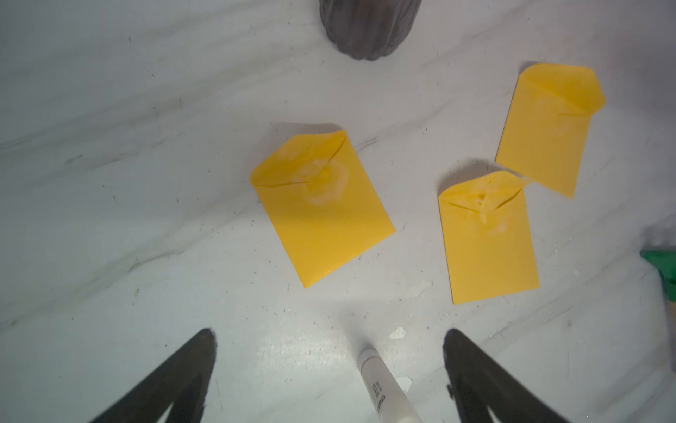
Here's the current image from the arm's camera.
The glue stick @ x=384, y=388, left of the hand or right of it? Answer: Right.
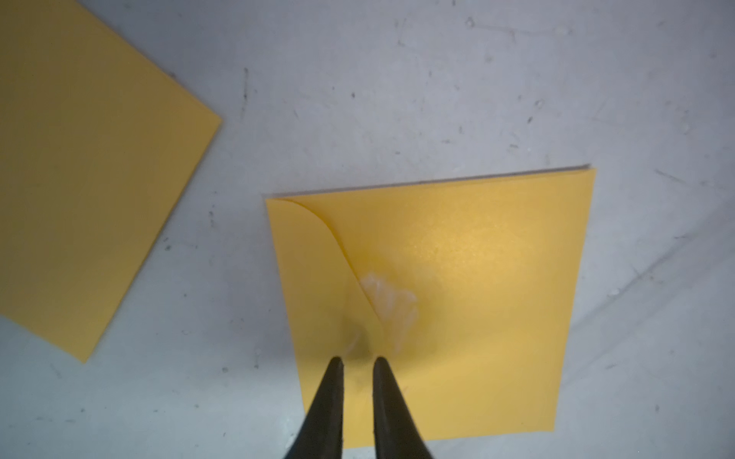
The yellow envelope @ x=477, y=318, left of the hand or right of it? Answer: Right.
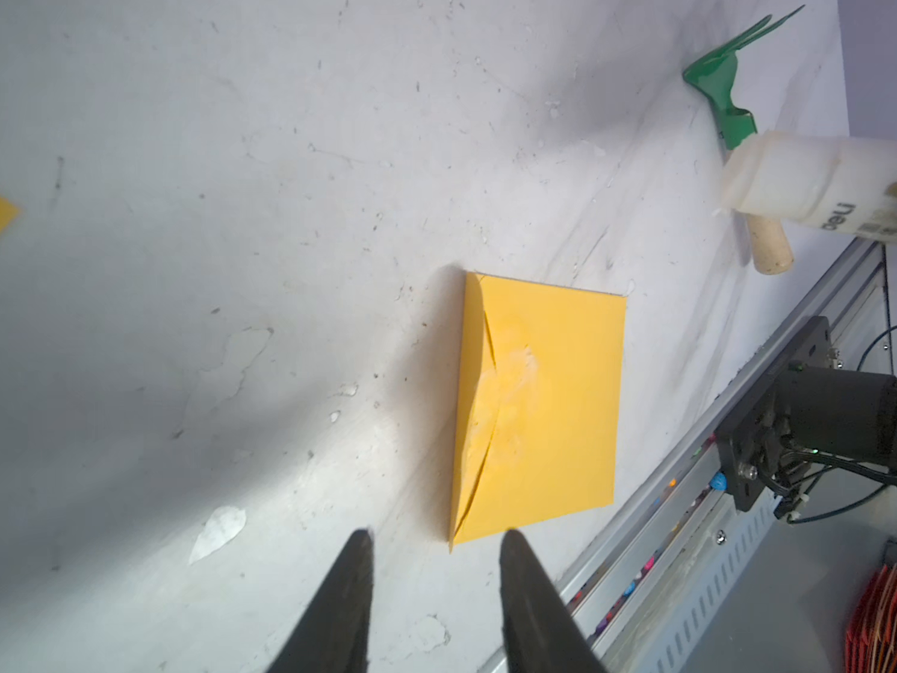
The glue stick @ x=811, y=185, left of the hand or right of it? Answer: Right.
